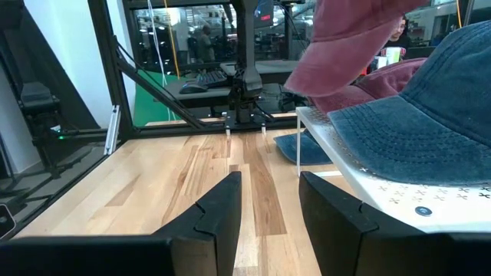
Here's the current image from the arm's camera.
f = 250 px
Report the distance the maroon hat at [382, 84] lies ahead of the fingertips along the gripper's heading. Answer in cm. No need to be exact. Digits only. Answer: 24
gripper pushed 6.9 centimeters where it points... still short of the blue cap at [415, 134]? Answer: yep
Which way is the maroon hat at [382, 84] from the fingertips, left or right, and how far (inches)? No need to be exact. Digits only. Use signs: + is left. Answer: -7
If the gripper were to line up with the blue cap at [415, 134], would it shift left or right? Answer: right
